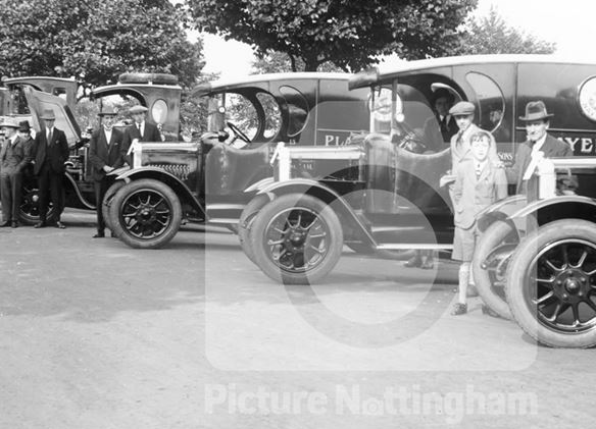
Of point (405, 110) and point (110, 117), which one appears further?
point (110, 117)

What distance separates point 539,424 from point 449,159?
5.11 m

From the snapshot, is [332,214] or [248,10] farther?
[248,10]

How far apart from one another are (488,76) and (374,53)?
14.0m

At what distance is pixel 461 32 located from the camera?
23.8 metres

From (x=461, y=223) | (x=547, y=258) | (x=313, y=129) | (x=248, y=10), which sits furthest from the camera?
(x=248, y=10)

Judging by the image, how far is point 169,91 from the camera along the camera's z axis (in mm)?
17138

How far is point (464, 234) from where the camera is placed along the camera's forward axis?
818 centimetres

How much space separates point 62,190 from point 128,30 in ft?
44.0

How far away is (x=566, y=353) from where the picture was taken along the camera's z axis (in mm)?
6451

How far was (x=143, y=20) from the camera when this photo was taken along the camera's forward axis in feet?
95.0

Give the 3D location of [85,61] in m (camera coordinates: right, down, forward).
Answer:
(-6.19, -4.45, 29.88)

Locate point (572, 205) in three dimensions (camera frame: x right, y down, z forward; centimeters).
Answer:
(191, -7, 685)

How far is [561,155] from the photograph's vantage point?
27.7 feet

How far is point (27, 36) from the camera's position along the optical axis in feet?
105

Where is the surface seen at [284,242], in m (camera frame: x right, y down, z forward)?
(-0.13, 0.27, 9.72)

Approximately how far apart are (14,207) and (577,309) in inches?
458

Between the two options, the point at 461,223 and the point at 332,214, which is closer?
the point at 461,223

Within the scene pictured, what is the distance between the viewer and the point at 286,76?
12903 mm

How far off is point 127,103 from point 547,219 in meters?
11.6

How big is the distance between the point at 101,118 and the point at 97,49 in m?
14.9

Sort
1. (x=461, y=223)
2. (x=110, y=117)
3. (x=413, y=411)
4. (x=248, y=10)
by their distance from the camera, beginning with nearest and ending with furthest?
(x=413, y=411) → (x=461, y=223) → (x=110, y=117) → (x=248, y=10)

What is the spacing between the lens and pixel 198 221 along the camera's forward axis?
13.7m
